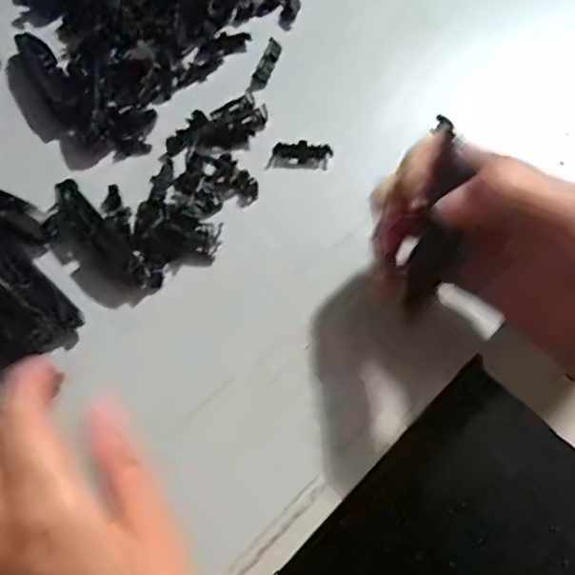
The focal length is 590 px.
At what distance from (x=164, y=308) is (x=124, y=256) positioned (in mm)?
37

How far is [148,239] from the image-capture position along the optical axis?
1.085ft

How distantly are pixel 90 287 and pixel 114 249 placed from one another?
0.025 m

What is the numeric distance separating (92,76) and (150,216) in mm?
116

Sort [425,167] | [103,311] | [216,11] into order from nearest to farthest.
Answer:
[425,167] → [103,311] → [216,11]

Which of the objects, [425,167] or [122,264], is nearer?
[425,167]

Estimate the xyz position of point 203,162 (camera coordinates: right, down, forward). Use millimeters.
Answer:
(-50, -74, 349)

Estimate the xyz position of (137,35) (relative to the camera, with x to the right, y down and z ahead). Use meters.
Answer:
(-0.098, -0.165, 0.388)

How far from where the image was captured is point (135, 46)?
38.6 cm

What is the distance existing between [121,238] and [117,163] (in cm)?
5.4

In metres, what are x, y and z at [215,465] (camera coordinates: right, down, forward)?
(-0.038, 0.095, 0.316)

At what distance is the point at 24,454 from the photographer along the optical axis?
0.199m

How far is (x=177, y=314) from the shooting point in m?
0.325

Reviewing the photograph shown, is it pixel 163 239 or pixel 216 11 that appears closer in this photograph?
pixel 163 239

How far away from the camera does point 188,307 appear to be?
0.328 meters

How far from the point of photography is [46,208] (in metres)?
0.338

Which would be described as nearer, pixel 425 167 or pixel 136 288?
pixel 425 167

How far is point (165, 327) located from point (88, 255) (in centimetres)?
6.0

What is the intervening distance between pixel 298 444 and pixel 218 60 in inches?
9.98

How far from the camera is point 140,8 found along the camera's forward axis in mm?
396

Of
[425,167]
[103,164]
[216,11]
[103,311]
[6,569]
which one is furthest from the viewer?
[216,11]

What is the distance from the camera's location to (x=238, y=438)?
12.89 inches

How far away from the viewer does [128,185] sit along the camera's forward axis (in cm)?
34.6
